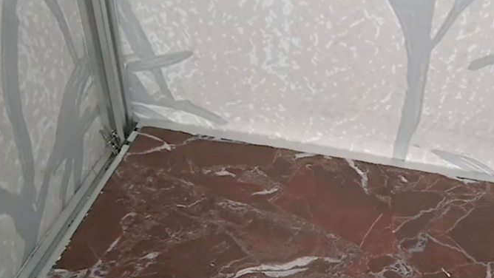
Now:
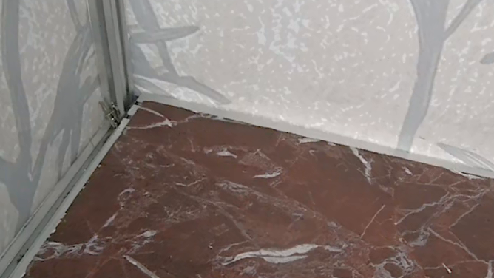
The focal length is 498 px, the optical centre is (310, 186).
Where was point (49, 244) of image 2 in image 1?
[55, 271]
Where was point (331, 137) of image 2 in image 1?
[327, 150]
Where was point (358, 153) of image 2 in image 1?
[354, 164]
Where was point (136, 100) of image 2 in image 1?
[135, 126]
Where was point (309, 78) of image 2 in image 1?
[302, 94]
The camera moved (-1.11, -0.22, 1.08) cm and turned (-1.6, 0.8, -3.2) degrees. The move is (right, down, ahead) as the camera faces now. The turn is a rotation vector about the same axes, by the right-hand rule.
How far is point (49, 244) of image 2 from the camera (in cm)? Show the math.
Same point in image 1: (55, 271)
Lens distortion: small, but non-square pixels can throw off triangulation
Depth ≈ 47.3 cm
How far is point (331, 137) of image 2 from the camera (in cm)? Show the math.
Same point in image 1: (327, 150)
Lens distortion: small
Without the rotation = (327, 150) rotated by (1.6, -0.8, 3.2) degrees = (322, 137)
Parallax in x = 322 - 331 = -9 px, too small to triangulate
Depth ≈ 64.8 cm
